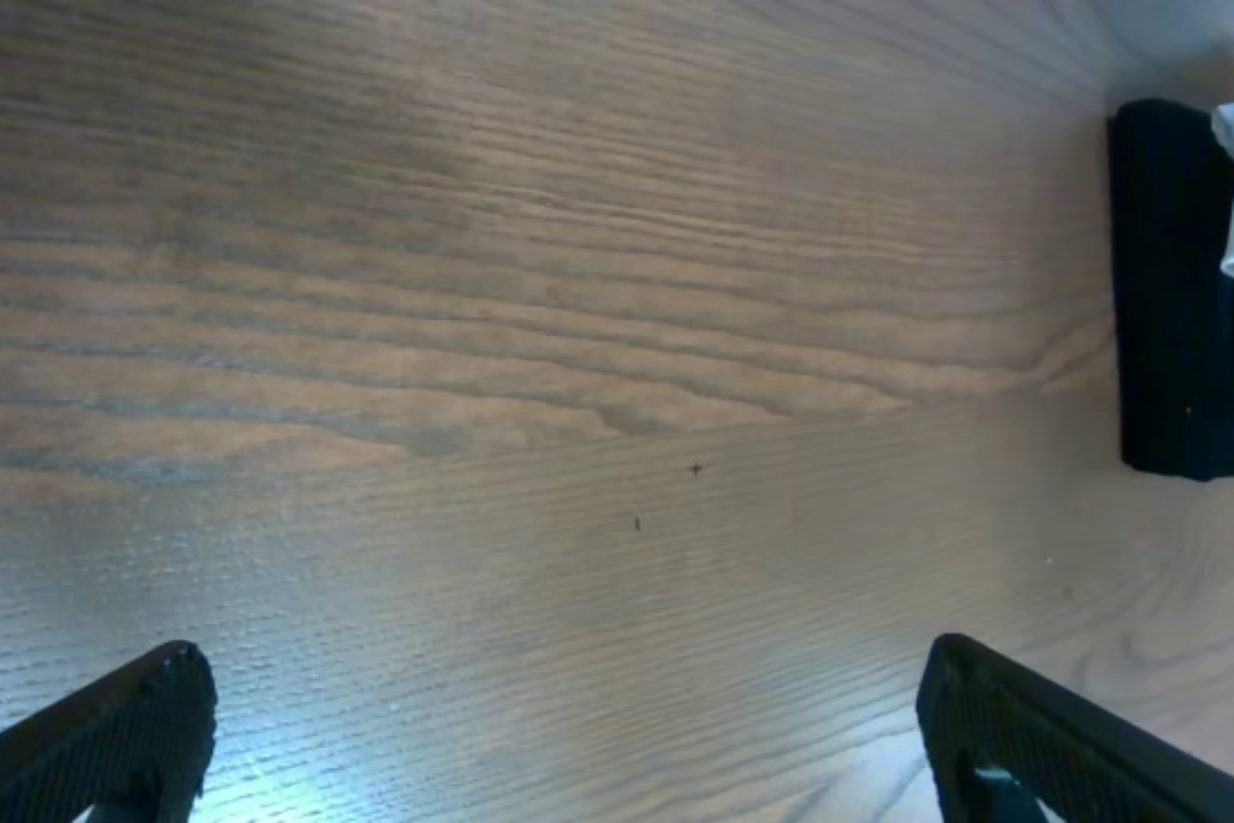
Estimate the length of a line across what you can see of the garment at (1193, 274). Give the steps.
Real span ≈ 26.4 cm
Edges: (1184, 106), (1204, 478)
Span in pixels = √((1204 − 1184)² + (478 − 106)²) = 373 px
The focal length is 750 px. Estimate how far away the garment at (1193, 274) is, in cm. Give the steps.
Depth = focal length × real span / span in pixels = 750 × 26.4 / 373 = 53.1 cm
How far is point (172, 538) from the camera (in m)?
0.22
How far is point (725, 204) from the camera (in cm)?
33.7
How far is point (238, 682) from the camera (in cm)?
22.5
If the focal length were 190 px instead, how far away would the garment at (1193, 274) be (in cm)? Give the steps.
Depth = focal length × real span / span in pixels = 190 × 26.4 / 373 = 13.4 cm
